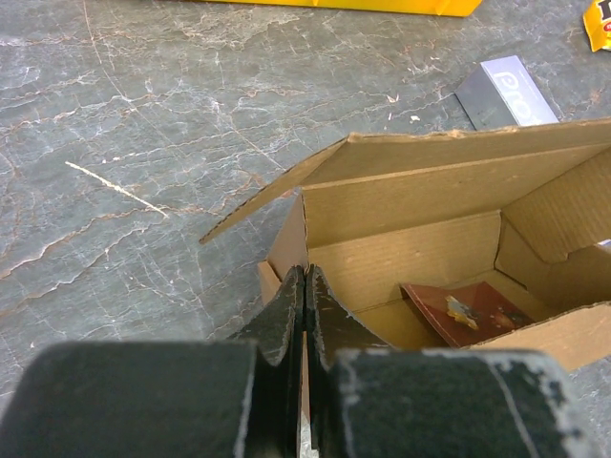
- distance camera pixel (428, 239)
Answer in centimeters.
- 24.5cm
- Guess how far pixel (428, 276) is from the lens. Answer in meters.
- 0.254m
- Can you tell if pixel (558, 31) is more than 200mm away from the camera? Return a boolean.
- True
